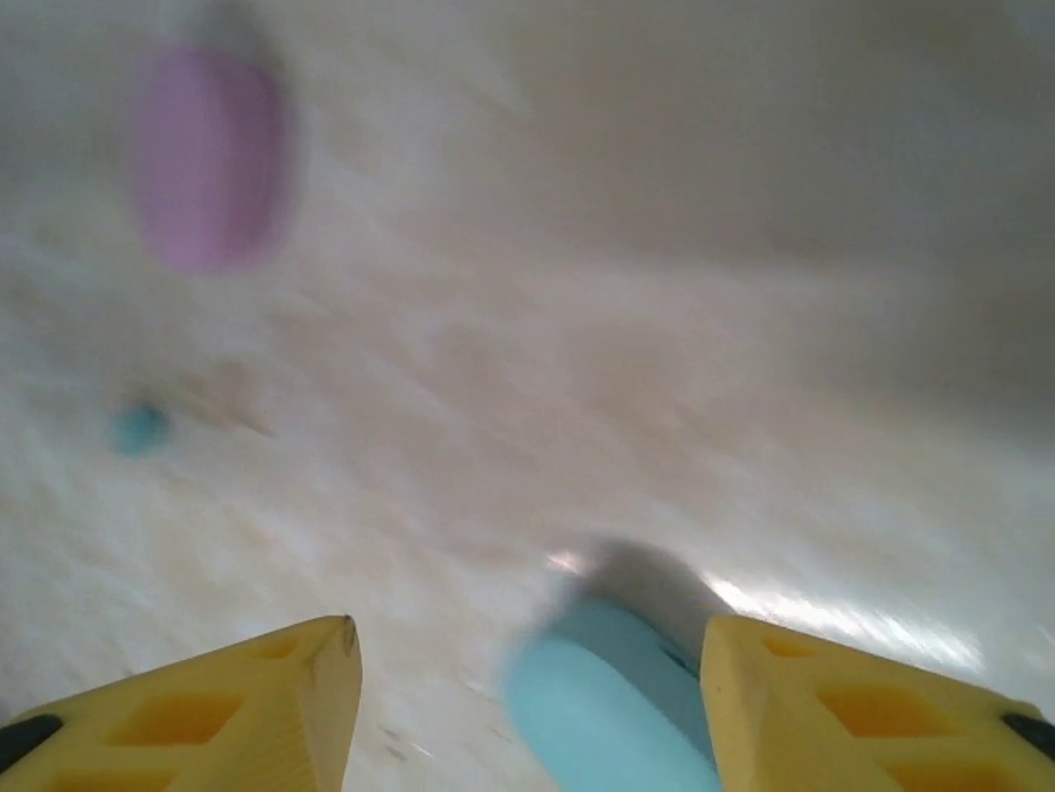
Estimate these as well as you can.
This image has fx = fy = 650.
Question: Would you say the pink case at x=210, y=147 is wider than 2.6 cm? Reply YES or NO.
Answer: YES

Question: How far into the scene is the light blue charging case at x=602, y=693, counting from the camera in centimeters? No need to be exact.
Answer: Approximately 14 cm.

Question: How long is the pink case at x=210, y=147 from one end to the other in centimeters? No need to be exact.
Answer: 6 cm, roughly.

Question: Taking depth into account, what's the distance between the light blue charging case at x=602, y=693 and the pink case at x=210, y=147 in centimeters? No need to be exact.
Answer: It comes to 16 cm.

